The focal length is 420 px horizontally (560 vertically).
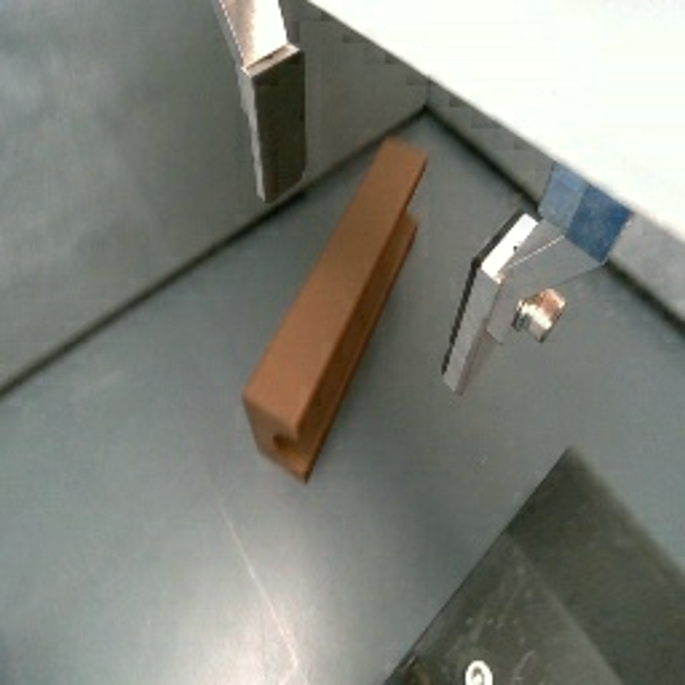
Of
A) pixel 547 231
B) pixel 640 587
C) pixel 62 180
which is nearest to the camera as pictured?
pixel 547 231

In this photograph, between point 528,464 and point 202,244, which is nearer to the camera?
point 528,464

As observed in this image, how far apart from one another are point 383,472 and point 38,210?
0.711ft

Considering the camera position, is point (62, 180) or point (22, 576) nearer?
point (22, 576)

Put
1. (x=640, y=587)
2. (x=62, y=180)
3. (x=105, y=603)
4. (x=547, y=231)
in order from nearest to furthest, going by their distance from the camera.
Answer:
(x=547, y=231) → (x=640, y=587) → (x=105, y=603) → (x=62, y=180)

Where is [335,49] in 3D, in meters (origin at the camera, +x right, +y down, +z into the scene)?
(0.001, -0.156, 0.293)

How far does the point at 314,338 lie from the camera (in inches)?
7.49

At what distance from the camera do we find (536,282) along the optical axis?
101 mm

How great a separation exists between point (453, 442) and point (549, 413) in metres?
0.055

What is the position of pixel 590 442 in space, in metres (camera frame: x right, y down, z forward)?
(0.133, 0.038, 0.216)

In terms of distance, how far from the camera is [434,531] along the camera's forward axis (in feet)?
0.653

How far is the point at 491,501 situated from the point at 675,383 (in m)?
0.122

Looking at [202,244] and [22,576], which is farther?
[202,244]

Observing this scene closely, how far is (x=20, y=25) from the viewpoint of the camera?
0.218 metres

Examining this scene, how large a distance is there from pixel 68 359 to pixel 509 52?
0.859 ft

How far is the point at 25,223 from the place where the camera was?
0.228 meters

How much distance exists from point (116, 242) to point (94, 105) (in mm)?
58

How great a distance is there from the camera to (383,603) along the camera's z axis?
186mm

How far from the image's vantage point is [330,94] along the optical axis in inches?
11.60

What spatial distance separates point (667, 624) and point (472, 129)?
253 millimetres

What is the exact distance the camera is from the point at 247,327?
0.831 feet

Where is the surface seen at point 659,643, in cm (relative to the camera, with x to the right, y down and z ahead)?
(12.3, 8.5, 15.7)

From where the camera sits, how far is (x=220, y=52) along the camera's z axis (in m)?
0.260
